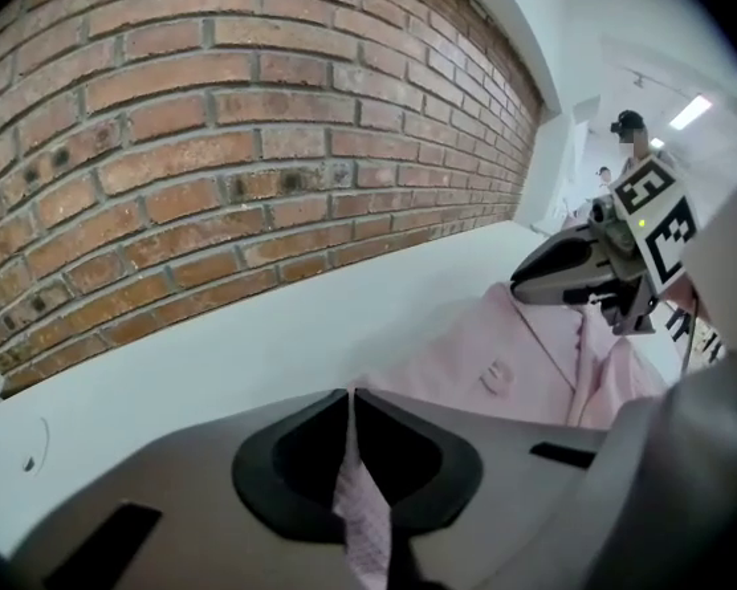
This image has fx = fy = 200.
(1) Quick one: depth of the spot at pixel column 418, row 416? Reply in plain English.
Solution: I'd estimate 7.2cm.
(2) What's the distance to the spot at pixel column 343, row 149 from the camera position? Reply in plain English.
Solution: I'd estimate 33.1cm.
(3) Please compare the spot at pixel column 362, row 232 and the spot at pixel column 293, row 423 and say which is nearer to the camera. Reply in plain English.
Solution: Going with the spot at pixel column 293, row 423.
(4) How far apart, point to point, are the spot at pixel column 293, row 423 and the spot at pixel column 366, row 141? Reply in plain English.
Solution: It comes to 44.0cm.
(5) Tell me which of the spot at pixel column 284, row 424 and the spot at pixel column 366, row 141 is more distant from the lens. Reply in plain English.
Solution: The spot at pixel column 366, row 141 is the farther one.
